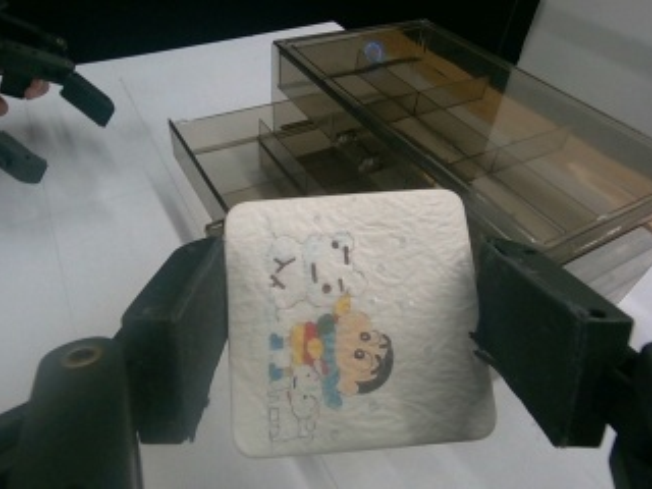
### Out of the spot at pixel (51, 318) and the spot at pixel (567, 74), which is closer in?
It looks like the spot at pixel (51, 318) is nearer.

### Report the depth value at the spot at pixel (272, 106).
Roughly 0.313 m.

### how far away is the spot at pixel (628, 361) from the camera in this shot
It's about 0.067 m away.

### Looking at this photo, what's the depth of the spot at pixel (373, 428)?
Roughly 0.084 m from the viewpoint.

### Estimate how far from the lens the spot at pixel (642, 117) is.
The depth is 1.405 m.

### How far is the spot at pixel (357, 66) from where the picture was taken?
It's roughly 0.323 m from the lens.

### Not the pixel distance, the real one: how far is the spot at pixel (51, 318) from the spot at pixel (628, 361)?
roughly 0.280 m

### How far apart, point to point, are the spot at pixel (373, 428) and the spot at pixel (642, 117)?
approx 1.701 m

